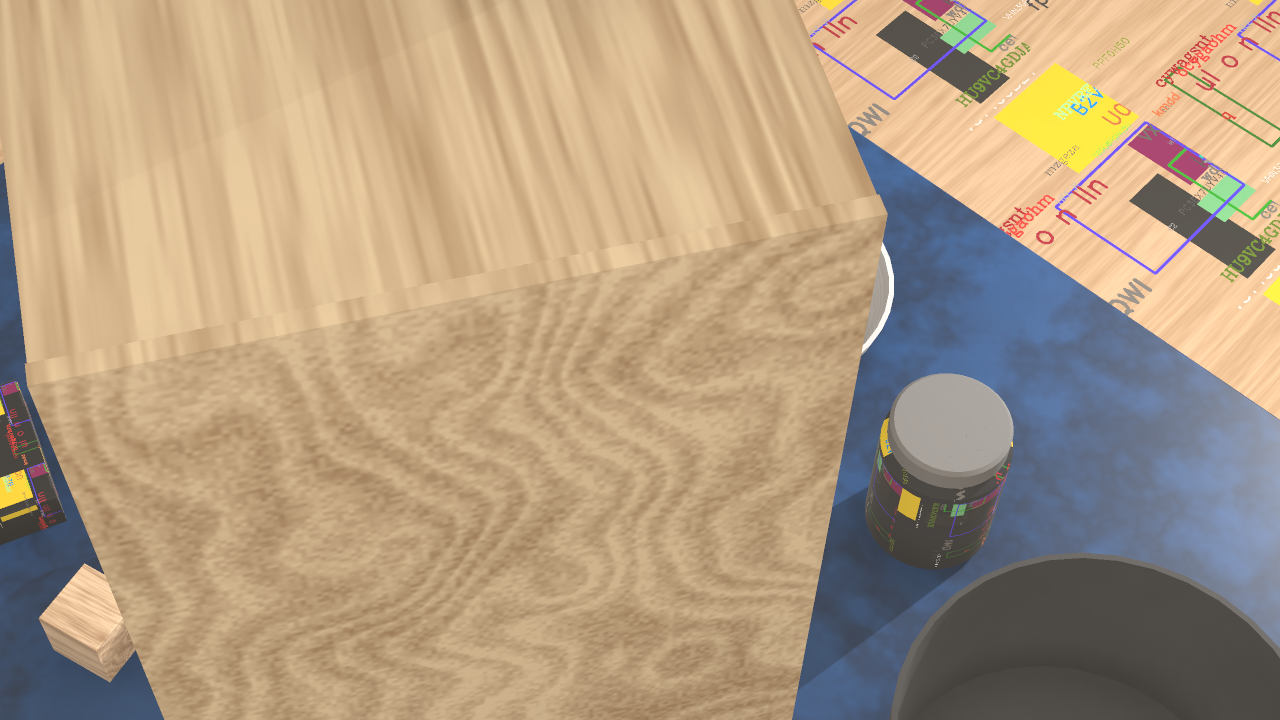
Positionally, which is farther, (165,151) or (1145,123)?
(1145,123)

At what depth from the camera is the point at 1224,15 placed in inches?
92.28

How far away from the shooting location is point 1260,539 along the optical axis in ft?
3.67

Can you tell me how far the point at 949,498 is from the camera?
1.04 metres

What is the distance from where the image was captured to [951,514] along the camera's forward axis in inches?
41.34

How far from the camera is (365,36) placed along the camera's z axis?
613 mm

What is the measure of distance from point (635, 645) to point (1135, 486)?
47.2 cm

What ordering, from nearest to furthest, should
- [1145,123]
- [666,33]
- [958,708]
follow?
[666,33] → [958,708] → [1145,123]

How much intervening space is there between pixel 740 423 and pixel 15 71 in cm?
24.7

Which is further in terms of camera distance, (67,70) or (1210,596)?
(1210,596)

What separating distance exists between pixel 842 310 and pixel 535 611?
0.18m

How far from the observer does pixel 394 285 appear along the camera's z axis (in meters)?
0.56

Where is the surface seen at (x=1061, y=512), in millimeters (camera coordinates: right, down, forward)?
(235, 85, 1127)

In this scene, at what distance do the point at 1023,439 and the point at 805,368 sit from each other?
549 mm

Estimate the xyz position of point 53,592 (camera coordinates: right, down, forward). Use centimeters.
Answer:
(-31.5, 12.5, 108.7)

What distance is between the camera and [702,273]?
1.893ft

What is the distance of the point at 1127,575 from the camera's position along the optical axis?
0.99m
